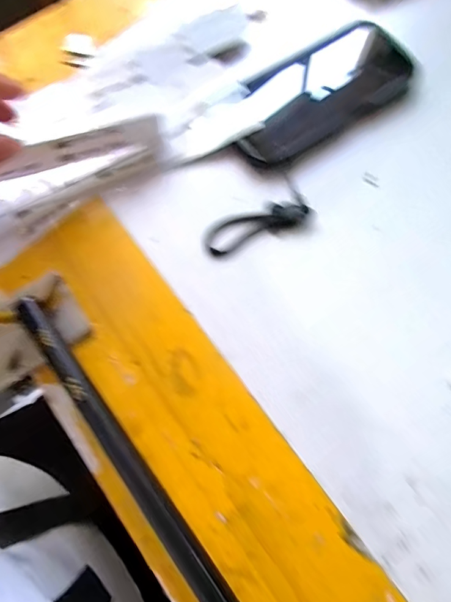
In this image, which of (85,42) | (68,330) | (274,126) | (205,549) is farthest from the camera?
(85,42)

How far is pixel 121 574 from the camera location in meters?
0.339

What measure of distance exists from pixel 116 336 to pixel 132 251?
65 millimetres

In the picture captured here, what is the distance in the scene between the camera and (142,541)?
0.813ft

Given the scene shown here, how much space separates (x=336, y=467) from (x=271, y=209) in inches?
7.48

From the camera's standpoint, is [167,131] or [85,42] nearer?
[167,131]

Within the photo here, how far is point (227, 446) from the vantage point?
0.858 ft

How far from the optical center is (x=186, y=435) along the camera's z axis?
0.869ft

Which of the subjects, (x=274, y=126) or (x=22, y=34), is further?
(x=22, y=34)

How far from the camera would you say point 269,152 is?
31.6 cm

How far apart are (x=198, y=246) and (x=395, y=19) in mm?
303

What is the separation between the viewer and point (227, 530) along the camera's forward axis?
249 millimetres

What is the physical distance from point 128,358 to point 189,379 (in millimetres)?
46

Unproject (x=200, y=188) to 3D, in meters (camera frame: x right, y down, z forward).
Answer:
(-0.020, -0.089, 0.315)

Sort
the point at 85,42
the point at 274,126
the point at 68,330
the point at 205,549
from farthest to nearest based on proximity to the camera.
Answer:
the point at 85,42 > the point at 274,126 > the point at 68,330 > the point at 205,549

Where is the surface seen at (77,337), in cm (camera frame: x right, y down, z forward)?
(-10.6, 2.6, 28.4)

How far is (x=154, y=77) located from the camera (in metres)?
0.339

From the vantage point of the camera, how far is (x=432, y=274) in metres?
0.304

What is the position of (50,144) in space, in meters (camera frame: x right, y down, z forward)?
(-0.126, -0.113, 0.286)

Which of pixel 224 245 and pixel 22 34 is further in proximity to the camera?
pixel 22 34

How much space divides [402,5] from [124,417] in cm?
44.3

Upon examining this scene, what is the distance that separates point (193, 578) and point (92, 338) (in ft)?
0.551

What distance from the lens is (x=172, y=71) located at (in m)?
0.340
